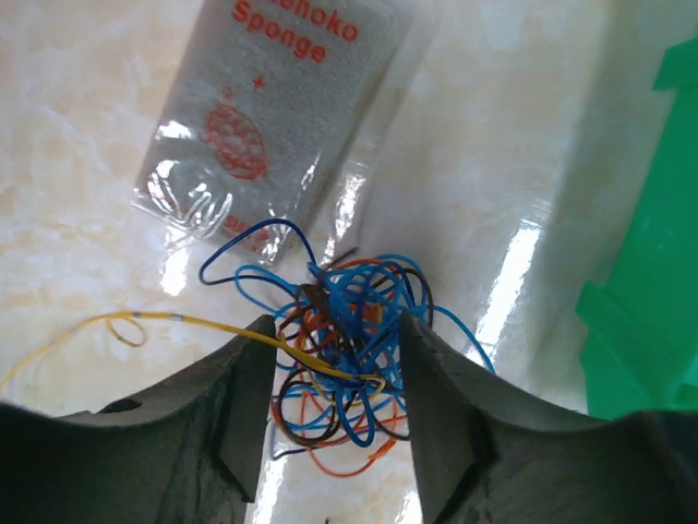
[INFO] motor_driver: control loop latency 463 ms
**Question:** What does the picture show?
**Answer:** A dark two-fingered gripper is at a tangle of colored wires on a shiny marbled surface, with a wrapped grey sponge and a green plastic object nearby.

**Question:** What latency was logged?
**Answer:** 463 ms

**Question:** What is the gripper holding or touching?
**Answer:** It has a tangled bundle of colored wires between its fingers.

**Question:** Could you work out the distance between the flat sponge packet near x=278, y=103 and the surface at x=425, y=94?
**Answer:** 2.4 in

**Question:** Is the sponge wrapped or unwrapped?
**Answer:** It is wrapped in clear plastic.

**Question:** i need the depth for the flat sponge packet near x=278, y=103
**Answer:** 6.4 in

